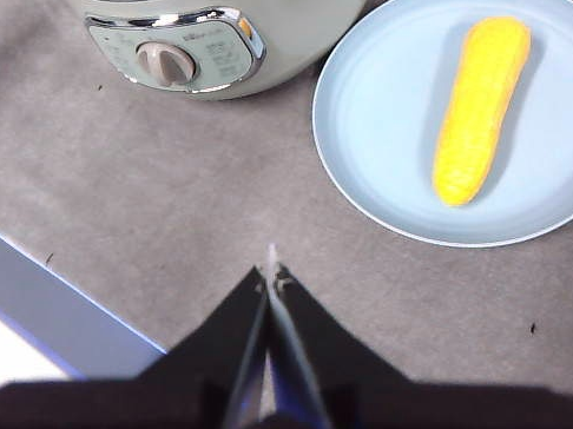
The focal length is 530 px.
Query: i need the depth for the corn @ 483,106
Result: about 33.0 centimeters
Query: Tell me how far into the scene the plate @ 379,119 sits, measured from the camera.
Result: about 38.4 centimeters
Query: the corn @ 483,106 broader than 6.1 centimeters
Result: nope
Query: Tell me how long the corn @ 483,106 is, end to end.
Result: about 13.0 centimeters
